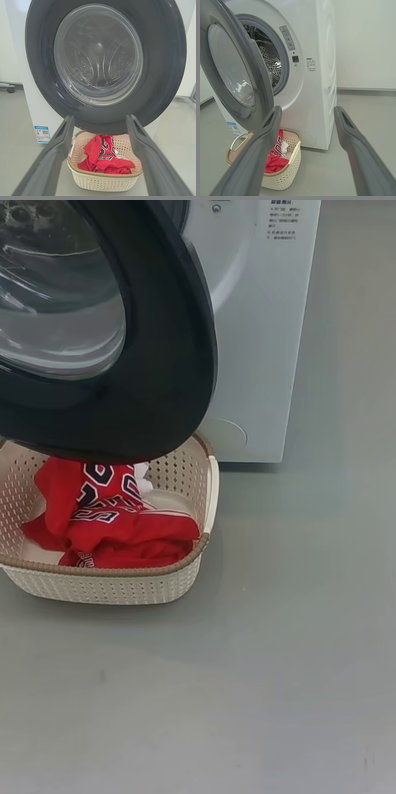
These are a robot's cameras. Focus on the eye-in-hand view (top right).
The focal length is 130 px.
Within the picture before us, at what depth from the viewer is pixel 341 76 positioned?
40.83 inches

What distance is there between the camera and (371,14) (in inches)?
30.99

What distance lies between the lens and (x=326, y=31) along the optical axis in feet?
1.632

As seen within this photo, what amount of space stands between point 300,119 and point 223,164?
49.5 cm

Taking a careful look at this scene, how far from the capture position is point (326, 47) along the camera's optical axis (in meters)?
0.537

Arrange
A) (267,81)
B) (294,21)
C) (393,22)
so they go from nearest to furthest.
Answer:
(267,81), (294,21), (393,22)

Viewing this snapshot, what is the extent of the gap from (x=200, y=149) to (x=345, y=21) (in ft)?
4.058

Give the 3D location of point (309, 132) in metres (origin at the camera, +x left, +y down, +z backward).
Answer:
(-0.050, 0.161, -0.605)

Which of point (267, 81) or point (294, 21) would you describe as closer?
point (267, 81)

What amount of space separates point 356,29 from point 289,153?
2.759 ft

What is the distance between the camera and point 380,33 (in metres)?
0.811

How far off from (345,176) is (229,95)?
0.608 meters

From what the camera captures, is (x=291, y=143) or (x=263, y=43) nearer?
(x=263, y=43)

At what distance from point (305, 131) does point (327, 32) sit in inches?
16.58

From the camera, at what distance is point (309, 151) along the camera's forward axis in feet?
2.181

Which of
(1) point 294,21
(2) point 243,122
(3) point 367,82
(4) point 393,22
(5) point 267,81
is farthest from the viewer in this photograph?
(3) point 367,82

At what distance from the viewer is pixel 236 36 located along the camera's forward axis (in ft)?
0.930

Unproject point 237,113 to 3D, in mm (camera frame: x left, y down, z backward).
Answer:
(254, 66, -562)

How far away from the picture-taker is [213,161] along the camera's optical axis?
28.47 inches

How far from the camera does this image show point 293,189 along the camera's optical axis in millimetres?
508

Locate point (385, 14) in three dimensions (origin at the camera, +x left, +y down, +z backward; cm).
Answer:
(-49.6, -47.2, -75.8)

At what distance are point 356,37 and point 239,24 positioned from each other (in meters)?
0.805

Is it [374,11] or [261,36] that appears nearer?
[261,36]
